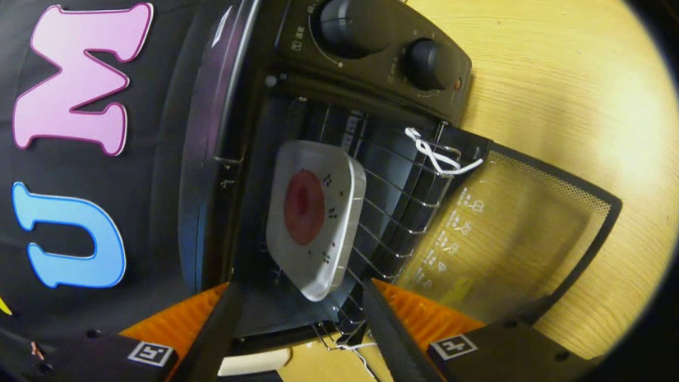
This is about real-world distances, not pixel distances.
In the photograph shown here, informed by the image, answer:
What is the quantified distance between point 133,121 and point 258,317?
1.545 feet

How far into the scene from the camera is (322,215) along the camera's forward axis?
9.26 inches

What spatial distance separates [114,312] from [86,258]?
21.4 cm

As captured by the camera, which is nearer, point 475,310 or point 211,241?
point 211,241

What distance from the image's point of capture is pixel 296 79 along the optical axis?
111 mm

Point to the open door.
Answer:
(506, 224)

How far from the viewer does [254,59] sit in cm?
9.3

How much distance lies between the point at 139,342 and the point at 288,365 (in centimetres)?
54.1

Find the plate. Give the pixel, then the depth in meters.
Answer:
(314, 216), 0.246 meters

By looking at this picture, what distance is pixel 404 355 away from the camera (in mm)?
78

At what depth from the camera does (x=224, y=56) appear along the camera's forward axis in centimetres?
10.0

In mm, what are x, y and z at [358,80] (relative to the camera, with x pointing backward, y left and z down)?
(-126, -11, -63)

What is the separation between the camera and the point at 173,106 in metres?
0.434

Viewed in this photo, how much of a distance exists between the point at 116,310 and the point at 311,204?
71.2cm

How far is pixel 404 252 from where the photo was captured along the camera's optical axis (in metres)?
0.211

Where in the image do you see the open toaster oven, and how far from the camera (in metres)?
(360, 60), 0.119 metres

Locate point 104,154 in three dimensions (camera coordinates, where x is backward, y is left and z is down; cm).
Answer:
(-38.4, 46.6, -8.0)

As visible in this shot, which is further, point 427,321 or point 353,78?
point 353,78

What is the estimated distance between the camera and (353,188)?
0.667 feet

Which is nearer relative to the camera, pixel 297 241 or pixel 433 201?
pixel 433 201

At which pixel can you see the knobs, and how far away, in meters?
(355, 24), 0.096 meters
